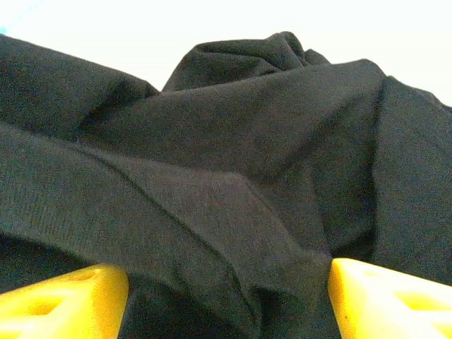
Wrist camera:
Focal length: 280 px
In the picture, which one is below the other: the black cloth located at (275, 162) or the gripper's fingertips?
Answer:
the gripper's fingertips
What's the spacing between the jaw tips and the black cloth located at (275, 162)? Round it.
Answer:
12 centimetres
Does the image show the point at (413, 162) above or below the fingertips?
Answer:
above
